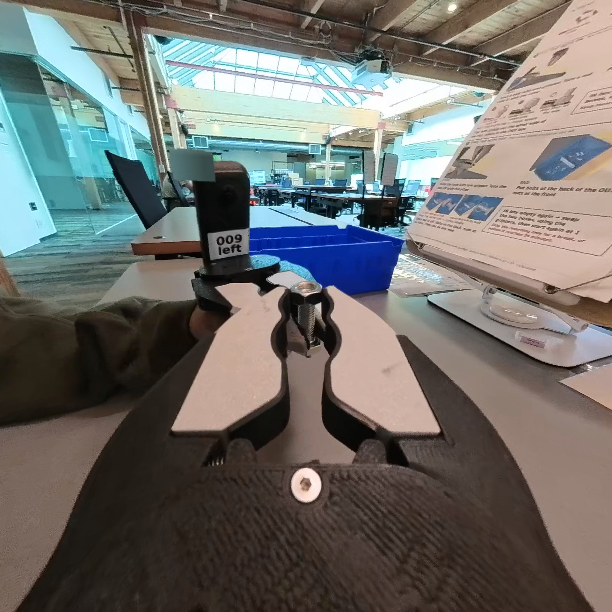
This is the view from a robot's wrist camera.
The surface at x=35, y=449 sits 0.202 m from the camera.
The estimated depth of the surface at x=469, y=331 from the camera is 0.387 m.
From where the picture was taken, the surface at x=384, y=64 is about 4.314 m away.
